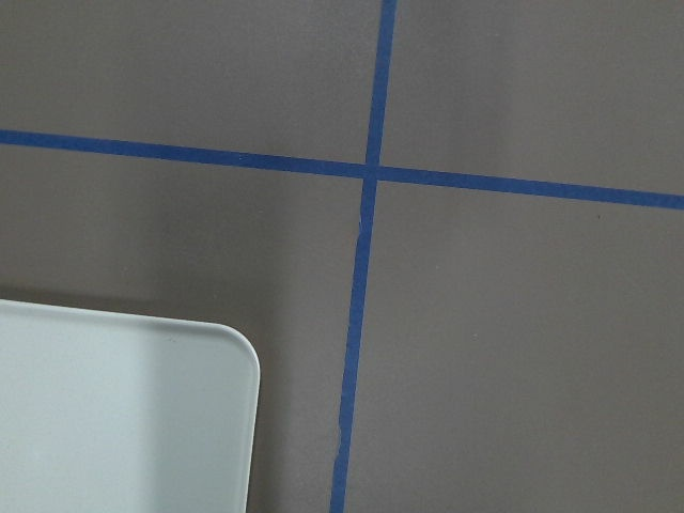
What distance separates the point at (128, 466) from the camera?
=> 13.9 inches
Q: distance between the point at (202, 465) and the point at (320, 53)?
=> 12.0 inches
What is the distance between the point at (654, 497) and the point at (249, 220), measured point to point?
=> 14.1 inches
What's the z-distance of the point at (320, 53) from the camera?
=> 13.6 inches
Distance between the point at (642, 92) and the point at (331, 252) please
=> 9.8 inches
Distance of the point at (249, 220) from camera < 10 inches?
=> no
